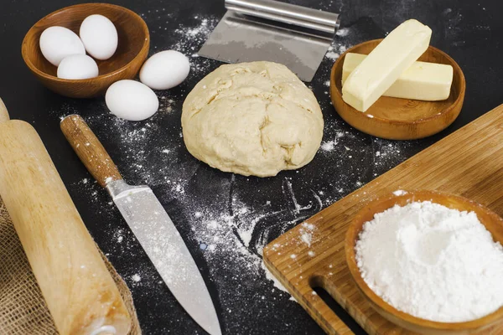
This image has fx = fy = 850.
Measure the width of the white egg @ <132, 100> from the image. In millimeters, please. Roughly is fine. That'd be about 41mm.
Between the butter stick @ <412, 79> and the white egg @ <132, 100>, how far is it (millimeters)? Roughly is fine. Estimated: 296mm.
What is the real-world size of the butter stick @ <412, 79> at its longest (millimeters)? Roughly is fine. Around 116mm, longest side.
